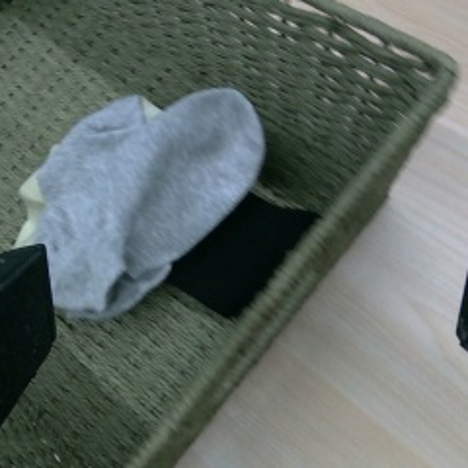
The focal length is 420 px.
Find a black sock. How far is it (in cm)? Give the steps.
Position in the image: (240, 256)
Opposite edges: (197, 299), (282, 207)
Size in the image = √((282 - 197)² + (299 - 207)²) = 125 px
True size ≈ 7.3 cm
Depth = focal length · true size / size in the image = 420 · 7.3 / 125 = 24.5 cm
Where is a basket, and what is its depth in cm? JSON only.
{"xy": [350, 195], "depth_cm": 15.5}
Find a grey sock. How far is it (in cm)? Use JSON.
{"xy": [147, 192], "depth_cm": 23.7}
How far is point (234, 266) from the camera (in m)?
0.245
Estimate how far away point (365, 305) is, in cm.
25.4
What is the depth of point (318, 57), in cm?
21.0
